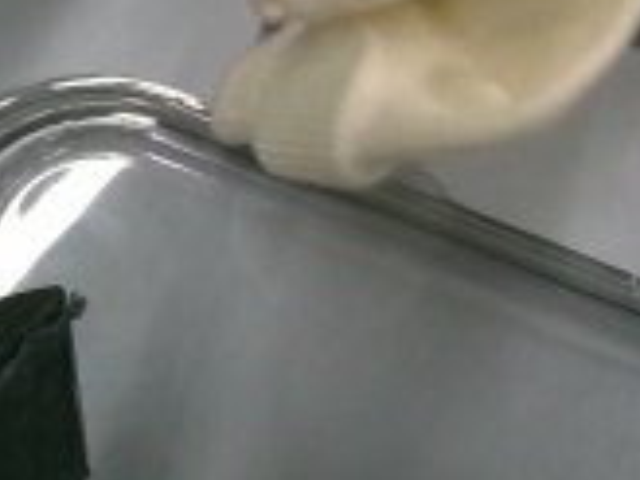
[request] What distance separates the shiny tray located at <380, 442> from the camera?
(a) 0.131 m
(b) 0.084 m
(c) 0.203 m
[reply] a
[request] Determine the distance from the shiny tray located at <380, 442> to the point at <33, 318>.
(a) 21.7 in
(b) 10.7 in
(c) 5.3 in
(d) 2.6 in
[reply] d
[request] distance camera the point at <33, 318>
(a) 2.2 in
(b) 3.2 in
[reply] b
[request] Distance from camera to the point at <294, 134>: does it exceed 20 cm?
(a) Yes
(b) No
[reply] b
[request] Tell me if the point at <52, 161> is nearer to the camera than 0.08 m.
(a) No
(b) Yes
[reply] a
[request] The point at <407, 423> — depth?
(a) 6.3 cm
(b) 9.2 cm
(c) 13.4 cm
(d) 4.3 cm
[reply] c
